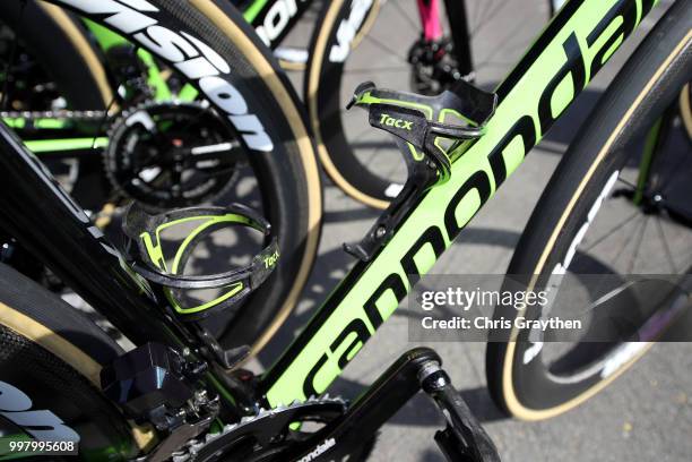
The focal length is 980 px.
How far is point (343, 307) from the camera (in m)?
1.010
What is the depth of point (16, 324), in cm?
88.2
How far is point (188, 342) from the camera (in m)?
0.952
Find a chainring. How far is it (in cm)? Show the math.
Position in the image: (172, 154)
Edge pixels: (104, 153), (243, 156)
Size in pixels = sqrt((243 - 104)^2 + (156 - 153)^2) = 139 px
Real size ≈ 21.0 cm
Depth = focal length * real size / size in pixels = 980 * 21.0 / 139 = 148.1 cm
